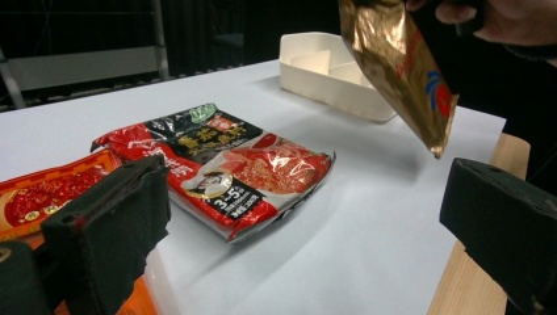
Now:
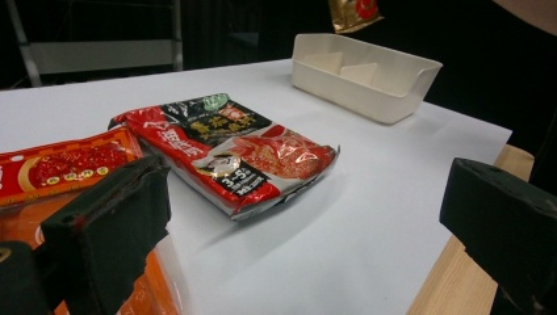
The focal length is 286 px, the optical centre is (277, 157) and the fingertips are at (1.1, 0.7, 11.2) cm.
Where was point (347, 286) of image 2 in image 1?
[355, 305]
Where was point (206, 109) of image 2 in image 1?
[194, 122]
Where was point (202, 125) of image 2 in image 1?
[191, 139]
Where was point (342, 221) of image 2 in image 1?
[343, 232]
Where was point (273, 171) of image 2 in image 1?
[268, 187]
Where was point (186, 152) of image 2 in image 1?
[175, 172]
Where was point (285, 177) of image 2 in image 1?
[281, 193]
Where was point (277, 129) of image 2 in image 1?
[269, 138]
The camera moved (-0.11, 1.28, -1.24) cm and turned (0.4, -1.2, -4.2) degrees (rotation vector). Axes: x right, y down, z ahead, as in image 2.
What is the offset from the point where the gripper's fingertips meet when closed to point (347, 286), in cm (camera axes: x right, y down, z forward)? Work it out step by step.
Same point in image 1: (355, 305)
Lens distortion: small
With the camera's turn undone = (355, 305) rotated by (-0.4, 1.2, 4.2) degrees = (351, 314)
Disparity in y = 314 − 286 = 28 px
Pixels from centre = 314 − 157 = 157 px
Depth = (focal length × move down − pixels from centre × move ahead) / disparity = (286 × 1.28 − 157 × (-1.24)) / 28 = (366.08 − (-194.68)) / 28 = 560.76 / 28 = 20.0 cm
Right of the camera ≈ 4.9 cm
Down from the camera ≈ 9.2 cm
Offset = (right, down, depth) − fingertips = (4.9, 9.2, 20.0) − (1.1, 0.7, 11.2) = (3.8, 8.5, 8.8) cm
Would the fingertips close on that exact spot? no
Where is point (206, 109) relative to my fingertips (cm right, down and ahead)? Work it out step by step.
Same point in image 1: (194, 122)
Lens distortion: small
With the camera's turn undone = (194, 122) rotated by (-0.4, 1.2, 4.2) degrees = (203, 118)
Disparity in y = 118 − 109 = 9 px, too small to triangulate
Depth by eye ≈ 35.4 cm
Right of the camera = (x − centre x) × depth / focal length = (206 − 277) × 35.4 / 286 = -8.8 cm
Down from the camera = (y − centre y) × depth / focal length = (109 − 157) × 35.4 / 286 = -5.9 cm
Offset = (right, down, depth) − fingertips = (-8.8, -5.9, 35.4) − (1.1, 0.7, 11.2) = (-9.9, -6.6, 24.2) cm
Would the fingertips close on that exact spot? no
